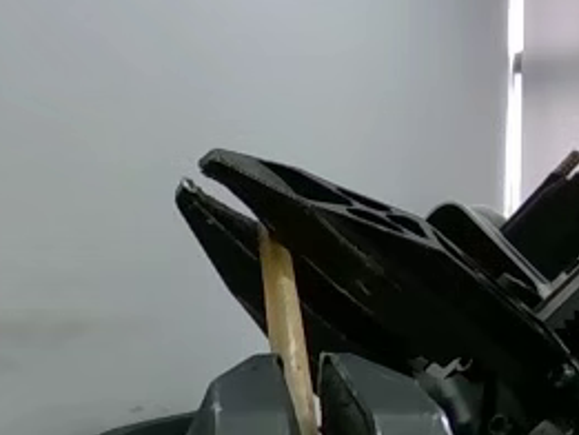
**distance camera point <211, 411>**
~3.0 in

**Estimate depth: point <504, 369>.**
~6.2 in

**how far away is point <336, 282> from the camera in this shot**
~5.7 in

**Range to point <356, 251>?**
~5.6 in

